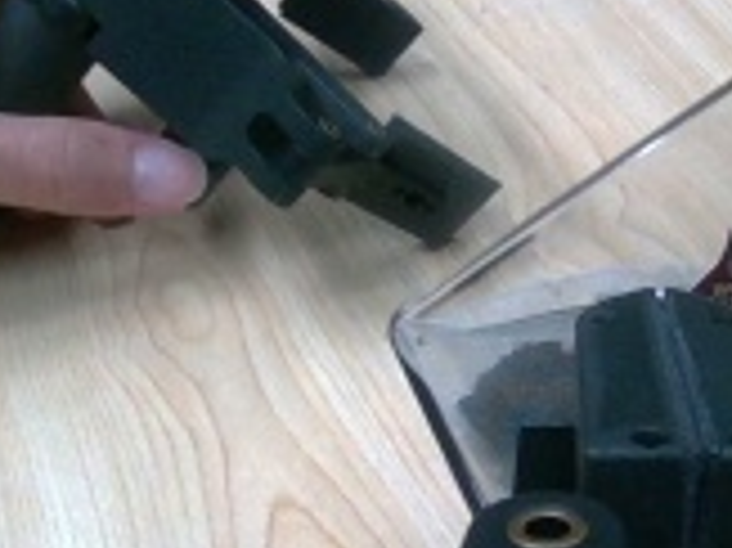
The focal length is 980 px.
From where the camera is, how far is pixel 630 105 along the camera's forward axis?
1.031ft

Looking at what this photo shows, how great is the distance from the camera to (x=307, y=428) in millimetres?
231

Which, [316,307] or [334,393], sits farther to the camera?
[316,307]

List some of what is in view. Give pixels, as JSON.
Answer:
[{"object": "clear drawer", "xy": [554, 303]}]

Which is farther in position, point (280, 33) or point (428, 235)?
point (428, 235)

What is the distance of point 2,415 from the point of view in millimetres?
241

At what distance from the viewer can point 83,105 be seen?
0.282m

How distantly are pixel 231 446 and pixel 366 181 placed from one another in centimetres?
6.9

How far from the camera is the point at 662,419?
0.083 m

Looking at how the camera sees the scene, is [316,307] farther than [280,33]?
Yes

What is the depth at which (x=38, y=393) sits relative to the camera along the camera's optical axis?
0.803 ft

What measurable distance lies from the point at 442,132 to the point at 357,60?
0.131 feet

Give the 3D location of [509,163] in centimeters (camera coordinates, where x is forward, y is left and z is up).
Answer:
(29.5, -4.4, 3.3)

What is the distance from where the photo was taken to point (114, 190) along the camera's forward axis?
9.56 inches

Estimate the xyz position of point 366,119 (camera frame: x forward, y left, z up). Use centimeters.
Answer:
(23.3, -0.1, 3.6)

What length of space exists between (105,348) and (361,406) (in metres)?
0.066

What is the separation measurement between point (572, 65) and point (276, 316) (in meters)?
0.145

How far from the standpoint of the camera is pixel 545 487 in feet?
0.299
